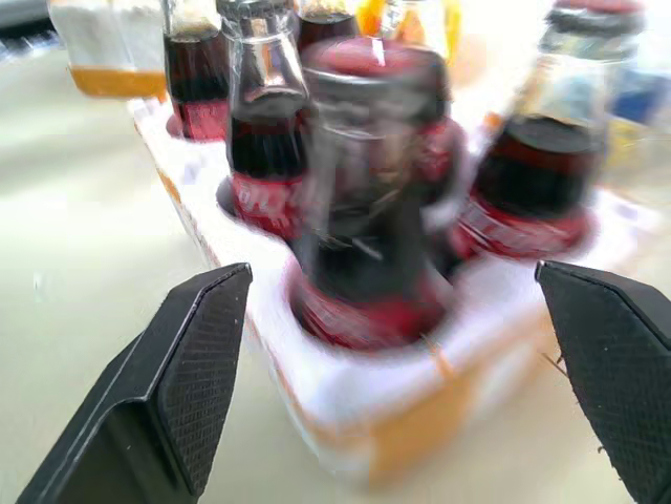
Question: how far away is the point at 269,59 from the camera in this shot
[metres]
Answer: About 0.152 m

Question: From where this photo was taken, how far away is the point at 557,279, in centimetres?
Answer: About 9.6 cm

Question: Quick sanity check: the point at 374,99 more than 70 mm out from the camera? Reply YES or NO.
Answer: YES

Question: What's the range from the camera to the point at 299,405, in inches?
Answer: About 4.7 in

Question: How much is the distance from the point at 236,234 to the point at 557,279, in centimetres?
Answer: About 12.3 cm

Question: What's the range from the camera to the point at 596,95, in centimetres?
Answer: About 12.9 cm

